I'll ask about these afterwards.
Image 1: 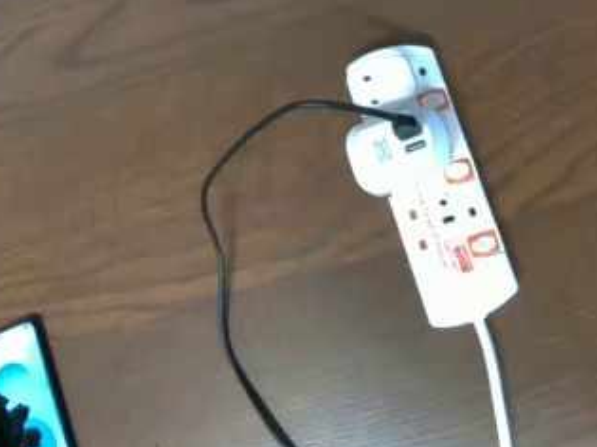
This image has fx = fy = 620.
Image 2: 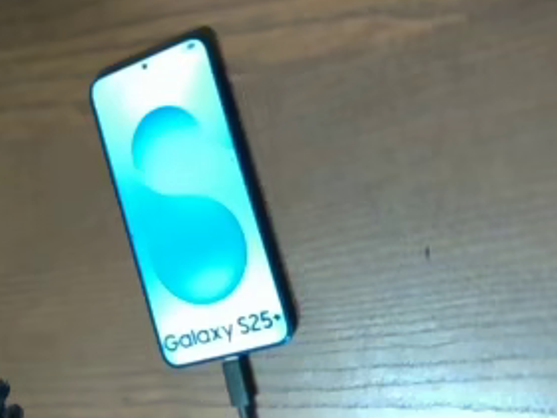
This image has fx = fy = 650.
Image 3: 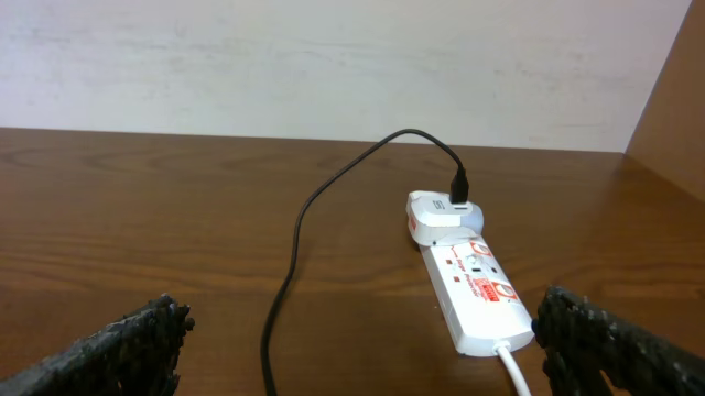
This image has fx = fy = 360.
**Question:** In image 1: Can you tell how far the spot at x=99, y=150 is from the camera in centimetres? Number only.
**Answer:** 53.7

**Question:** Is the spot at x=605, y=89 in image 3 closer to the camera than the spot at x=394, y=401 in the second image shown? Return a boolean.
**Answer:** false

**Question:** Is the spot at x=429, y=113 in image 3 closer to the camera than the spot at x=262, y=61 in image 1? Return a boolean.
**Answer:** false

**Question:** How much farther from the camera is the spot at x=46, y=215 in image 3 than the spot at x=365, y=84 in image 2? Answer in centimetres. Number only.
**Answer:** 9.2

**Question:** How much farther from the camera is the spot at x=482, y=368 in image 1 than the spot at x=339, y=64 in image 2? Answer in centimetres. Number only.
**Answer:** 14.0

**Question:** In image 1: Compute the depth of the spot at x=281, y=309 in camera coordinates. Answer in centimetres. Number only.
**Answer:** 48.3

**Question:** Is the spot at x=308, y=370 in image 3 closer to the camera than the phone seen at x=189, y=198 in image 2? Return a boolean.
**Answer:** true

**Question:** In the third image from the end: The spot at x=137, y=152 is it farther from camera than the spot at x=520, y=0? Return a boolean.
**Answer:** true

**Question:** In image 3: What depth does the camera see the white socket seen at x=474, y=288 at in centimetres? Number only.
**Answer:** 29.7

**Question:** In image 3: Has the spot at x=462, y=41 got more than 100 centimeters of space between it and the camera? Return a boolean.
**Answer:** false

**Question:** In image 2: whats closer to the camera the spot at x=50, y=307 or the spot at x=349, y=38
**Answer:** spot at x=349, y=38

